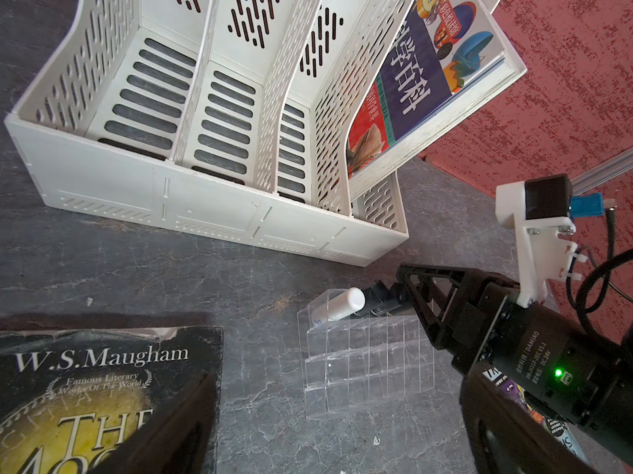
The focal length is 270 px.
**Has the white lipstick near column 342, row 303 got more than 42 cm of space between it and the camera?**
no

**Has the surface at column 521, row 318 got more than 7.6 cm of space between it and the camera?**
yes

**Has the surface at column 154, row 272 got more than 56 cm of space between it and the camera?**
no

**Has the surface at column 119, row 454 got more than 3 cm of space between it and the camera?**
yes

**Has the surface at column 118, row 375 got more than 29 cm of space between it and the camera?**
no

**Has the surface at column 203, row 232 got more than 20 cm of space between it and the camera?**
yes

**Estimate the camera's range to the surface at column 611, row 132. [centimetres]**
54.1 cm

